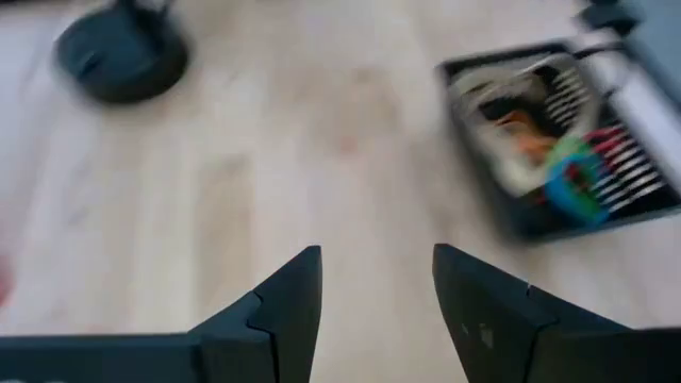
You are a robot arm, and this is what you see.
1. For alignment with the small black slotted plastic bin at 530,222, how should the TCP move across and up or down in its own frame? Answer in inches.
right: 3.9, down: 1.1
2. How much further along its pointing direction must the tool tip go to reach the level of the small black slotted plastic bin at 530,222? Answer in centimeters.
8.8
